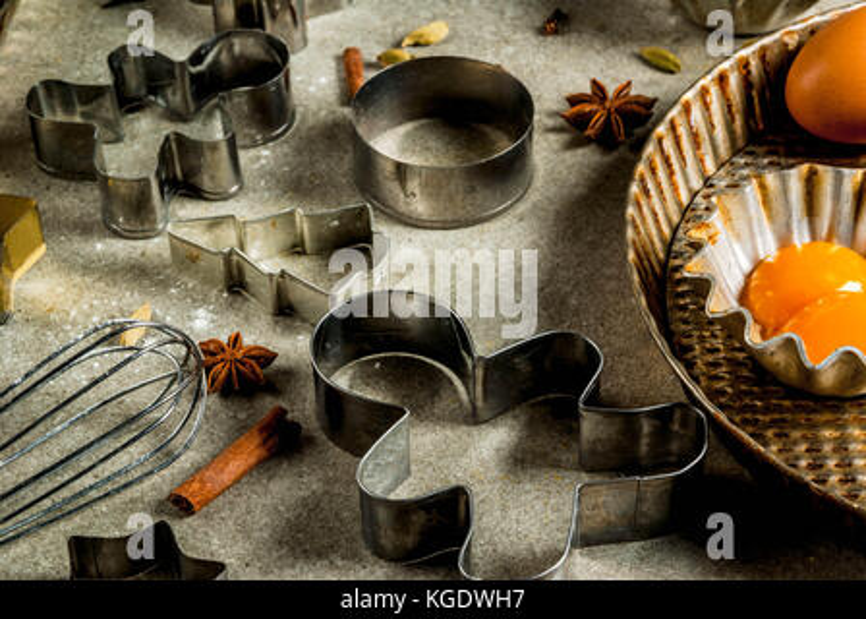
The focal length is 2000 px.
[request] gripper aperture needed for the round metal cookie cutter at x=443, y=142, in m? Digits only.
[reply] 0.056
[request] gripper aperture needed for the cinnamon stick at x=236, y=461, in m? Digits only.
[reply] 0.009
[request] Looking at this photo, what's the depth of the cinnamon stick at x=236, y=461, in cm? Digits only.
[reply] 53.6
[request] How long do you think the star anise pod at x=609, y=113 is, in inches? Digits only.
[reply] 1.1
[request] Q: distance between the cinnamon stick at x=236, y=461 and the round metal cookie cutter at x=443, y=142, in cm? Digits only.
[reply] 15.0
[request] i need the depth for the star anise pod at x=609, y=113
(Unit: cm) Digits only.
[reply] 63.3
